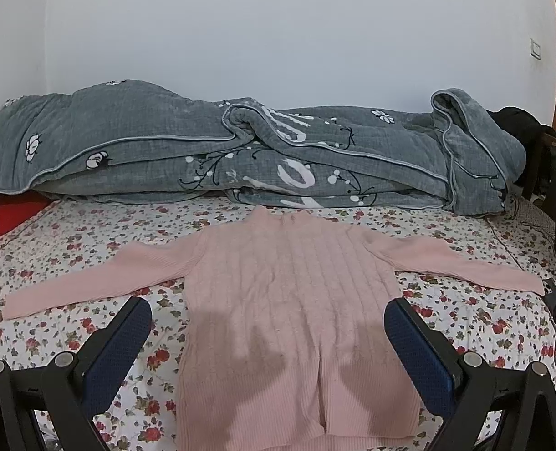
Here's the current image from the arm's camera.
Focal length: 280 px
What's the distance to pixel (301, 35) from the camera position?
79.0 cm
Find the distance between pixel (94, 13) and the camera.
66.3 cm
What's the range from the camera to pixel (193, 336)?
35.6 cm
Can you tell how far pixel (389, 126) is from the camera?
84.4 cm
